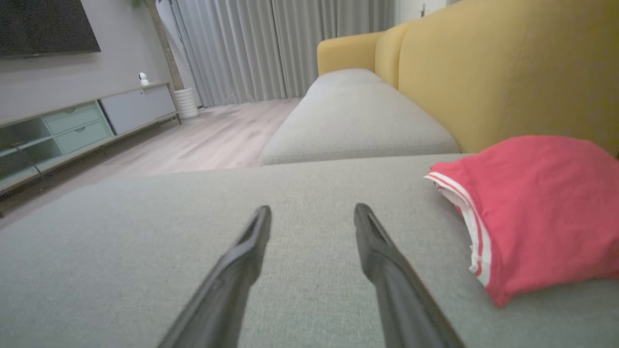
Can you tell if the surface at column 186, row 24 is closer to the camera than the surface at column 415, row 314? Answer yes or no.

No

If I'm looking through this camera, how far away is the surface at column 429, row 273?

Roughly 217 mm

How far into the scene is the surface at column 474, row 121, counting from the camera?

Roughly 574 mm

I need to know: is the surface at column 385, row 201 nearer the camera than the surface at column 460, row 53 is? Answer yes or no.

Yes

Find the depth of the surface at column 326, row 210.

Roughly 311 mm

